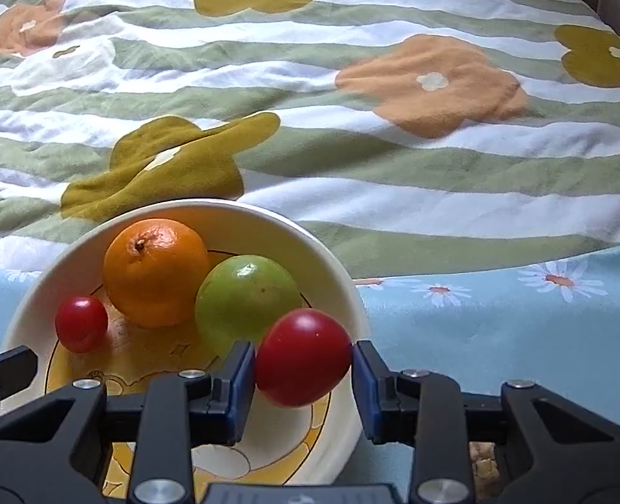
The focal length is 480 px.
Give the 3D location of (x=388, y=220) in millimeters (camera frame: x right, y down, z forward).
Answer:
(88, -35, 540)

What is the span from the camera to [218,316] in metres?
0.220

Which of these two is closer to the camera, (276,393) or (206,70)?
(276,393)

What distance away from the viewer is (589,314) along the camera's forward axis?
257mm

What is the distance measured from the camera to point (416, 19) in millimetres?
799

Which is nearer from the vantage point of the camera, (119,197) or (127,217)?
(127,217)

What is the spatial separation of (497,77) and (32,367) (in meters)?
0.725

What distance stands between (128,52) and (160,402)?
87.2 cm

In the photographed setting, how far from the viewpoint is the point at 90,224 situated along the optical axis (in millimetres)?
546

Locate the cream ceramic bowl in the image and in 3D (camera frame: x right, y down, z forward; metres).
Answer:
(346, 287), at (0.018, 0.018, 0.239)

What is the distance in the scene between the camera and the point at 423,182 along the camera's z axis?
570 mm

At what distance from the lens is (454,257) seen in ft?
1.641

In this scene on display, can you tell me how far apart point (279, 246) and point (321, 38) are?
0.629 m

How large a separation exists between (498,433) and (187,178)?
536 mm

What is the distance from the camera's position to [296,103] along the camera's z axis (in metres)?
0.672

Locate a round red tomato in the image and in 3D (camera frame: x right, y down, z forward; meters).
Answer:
[302,358], at (-0.002, 0.031, 0.136)

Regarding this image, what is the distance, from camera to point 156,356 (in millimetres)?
252

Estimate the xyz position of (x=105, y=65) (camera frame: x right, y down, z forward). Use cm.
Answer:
(-37.9, -34.5, 78.8)

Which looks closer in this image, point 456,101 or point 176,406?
point 176,406
